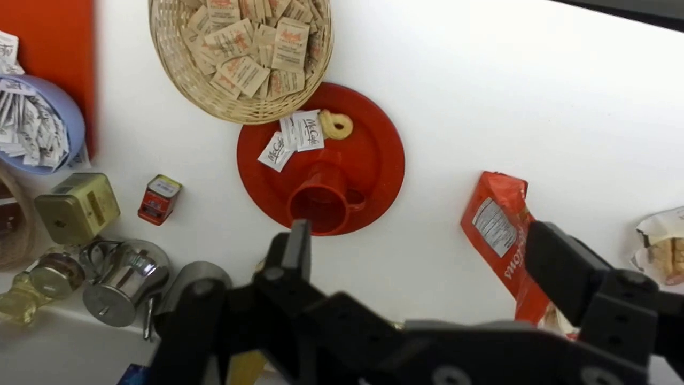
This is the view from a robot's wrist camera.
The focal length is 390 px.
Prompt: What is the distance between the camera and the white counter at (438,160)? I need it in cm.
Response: That's 60.8 centimetres.

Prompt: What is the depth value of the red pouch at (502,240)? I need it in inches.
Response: Roughly 21.3 inches.

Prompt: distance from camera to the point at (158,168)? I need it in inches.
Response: It's about 26.3 inches away.

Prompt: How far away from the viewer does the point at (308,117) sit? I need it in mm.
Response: The depth is 579 millimetres.

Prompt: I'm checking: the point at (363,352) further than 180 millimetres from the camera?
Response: no

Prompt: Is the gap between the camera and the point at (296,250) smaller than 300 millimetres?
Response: yes

